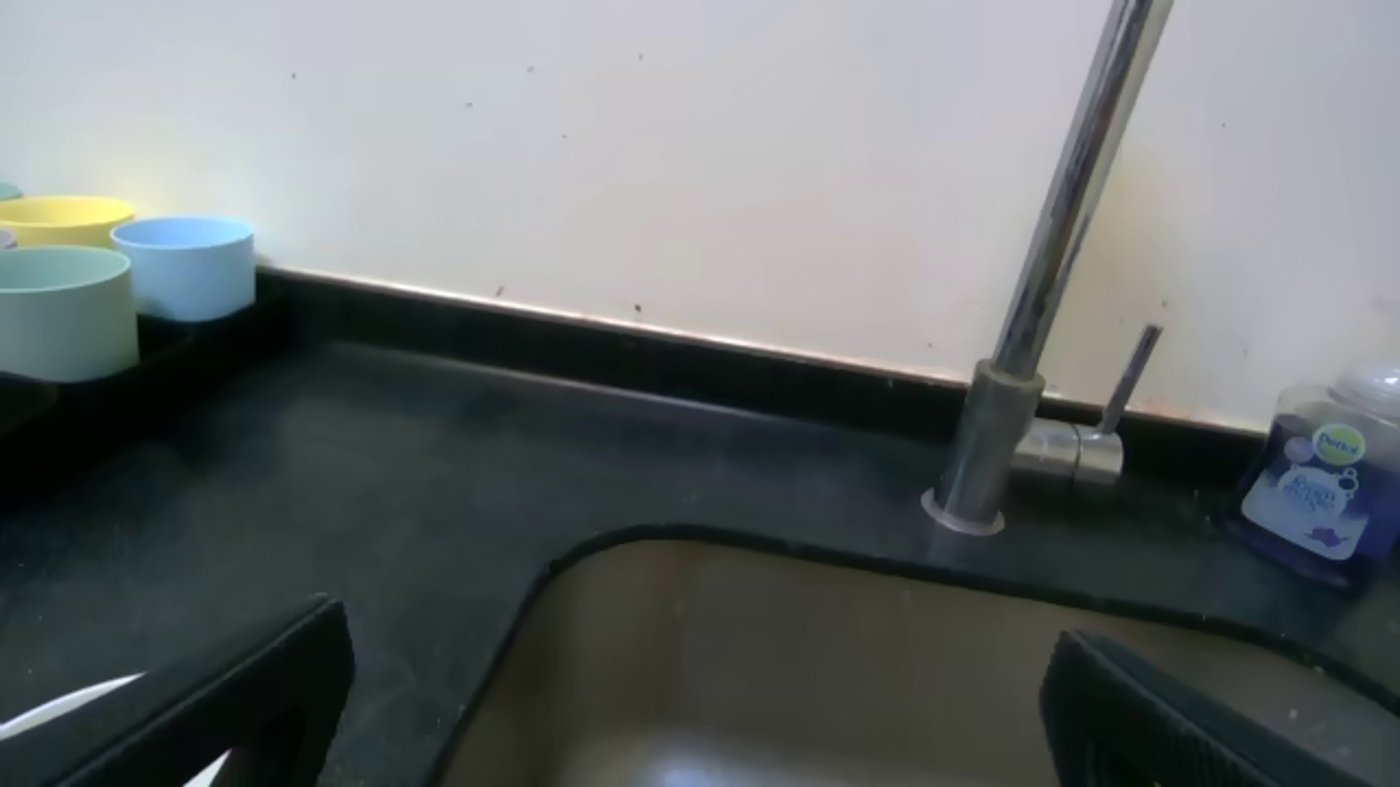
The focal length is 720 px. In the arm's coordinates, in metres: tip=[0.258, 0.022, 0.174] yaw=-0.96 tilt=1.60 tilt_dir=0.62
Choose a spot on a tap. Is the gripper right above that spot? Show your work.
Tap: pixel (1051, 285)
Going straight down, the gripper lands: below the picture
Gap right in the picture: about 0.176 m
Gap up in the picture: about 0.285 m
Picture right, in the arm's axes = (cos(yaw), sin(yaw)) = (cos(-0.96), sin(-0.96)) = (0.574, -0.819)
Picture up, in the arm's axes = (-sin(yaw), cos(yaw)) = (0.819, 0.574)
Move = gap right * picture right + gap up * picture up = 0.176 * (0.574, -0.819) + 0.285 * (0.819, 0.574) = (0.334, 0.019) m
Goal = tip + move = (0.258, 0.022) + (0.334, 0.019) = (0.592, 0.041) m
Length of the move = sqrt(0.334^2 + 0.019^2) = 0.335 m
Lined up (within 0.02 m)? 0.335 >= 0.02, so no
